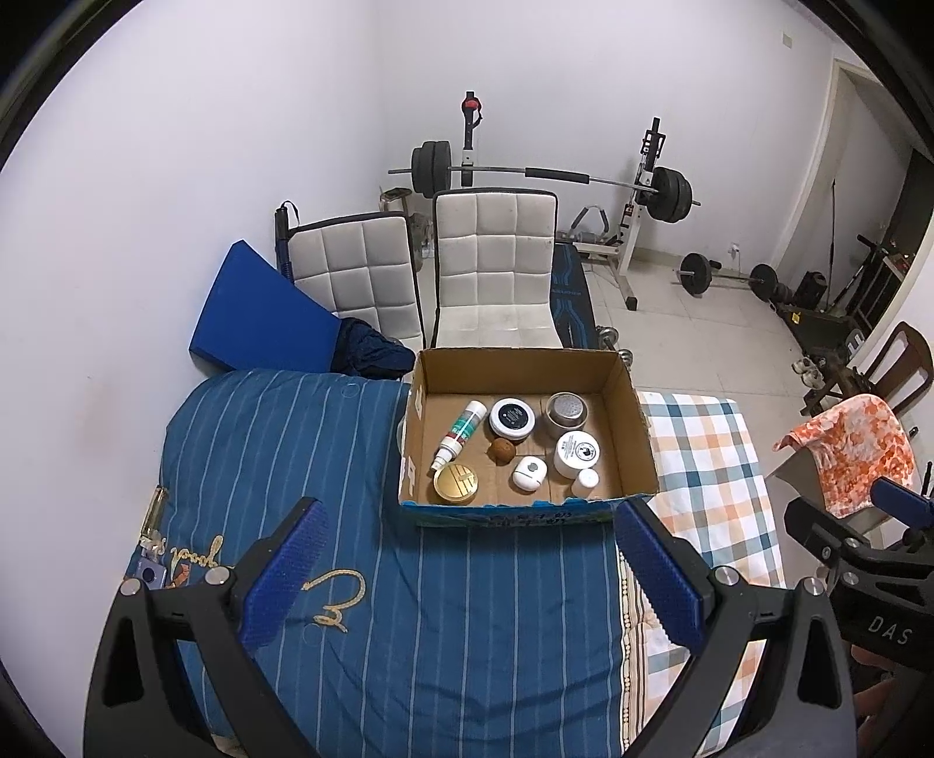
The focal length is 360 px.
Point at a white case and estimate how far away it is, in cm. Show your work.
Position in the image: (530, 474)
Endpoints: (520, 490), (539, 458)
Size in pixels = √((539 - 520)² + (490 - 458)²) = 37 px
Physical size ≈ 5.8 cm
Distance from the camera = focal length · physical size / size in pixels = 360 · 5.8 / 37 = 56.4 cm
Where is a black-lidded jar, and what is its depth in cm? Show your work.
Position in the image: (512, 416)
Endpoints: (490, 411), (533, 426)
Size in pixels = √((533 - 490)² + (426 - 411)²) = 46 px
Physical size ≈ 7.4 cm
Distance from the camera = focal length · physical size / size in pixels = 360 · 7.4 / 46 = 57.9 cm
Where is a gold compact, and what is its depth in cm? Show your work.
Position in the image: (456, 483)
Endpoints: (434, 477), (476, 490)
Size in pixels = √((476 - 434)² + (490 - 477)²) = 44 px
Physical size ≈ 6.4 cm
Distance from the camera = focal length · physical size / size in pixels = 360 · 6.4 / 44 = 52.4 cm
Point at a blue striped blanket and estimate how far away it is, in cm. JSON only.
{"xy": [281, 444], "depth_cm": 55.0}
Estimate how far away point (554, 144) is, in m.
1.625
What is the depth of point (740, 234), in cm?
188.8
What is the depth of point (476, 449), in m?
0.570
